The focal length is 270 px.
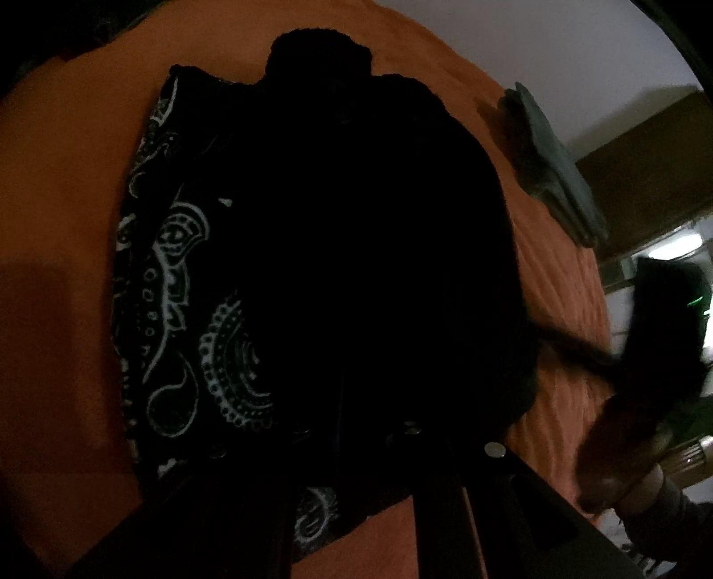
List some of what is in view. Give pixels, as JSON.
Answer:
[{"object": "black garment", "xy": [348, 250]}, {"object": "orange bed", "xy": [58, 267]}]

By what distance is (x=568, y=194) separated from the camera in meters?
0.356
